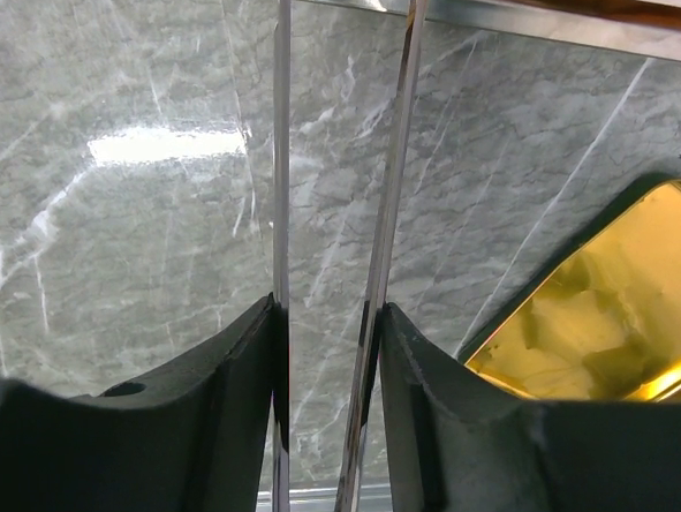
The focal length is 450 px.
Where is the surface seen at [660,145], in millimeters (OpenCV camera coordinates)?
(164, -56, 225)

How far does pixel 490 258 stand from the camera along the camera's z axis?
0.261 m

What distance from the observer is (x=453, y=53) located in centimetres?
19.8

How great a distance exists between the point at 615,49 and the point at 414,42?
0.285ft

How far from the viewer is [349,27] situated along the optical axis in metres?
0.191

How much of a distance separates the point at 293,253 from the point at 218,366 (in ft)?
0.550

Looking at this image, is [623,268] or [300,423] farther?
[300,423]

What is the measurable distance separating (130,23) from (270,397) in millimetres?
165

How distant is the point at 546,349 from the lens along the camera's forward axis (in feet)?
0.993

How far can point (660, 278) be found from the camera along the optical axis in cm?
27.1

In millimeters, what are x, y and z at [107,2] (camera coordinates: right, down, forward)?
(-95, -103, 184)

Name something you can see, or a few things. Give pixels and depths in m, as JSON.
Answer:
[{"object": "empty gold tray", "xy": [627, 309], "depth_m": 0.285}]

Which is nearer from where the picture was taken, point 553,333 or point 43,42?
point 43,42

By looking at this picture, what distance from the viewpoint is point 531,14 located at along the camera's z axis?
0.181 metres

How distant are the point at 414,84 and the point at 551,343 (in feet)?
0.654

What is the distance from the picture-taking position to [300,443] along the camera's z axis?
356 mm

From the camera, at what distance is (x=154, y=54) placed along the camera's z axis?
0.641ft

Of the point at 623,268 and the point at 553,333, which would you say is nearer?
the point at 623,268
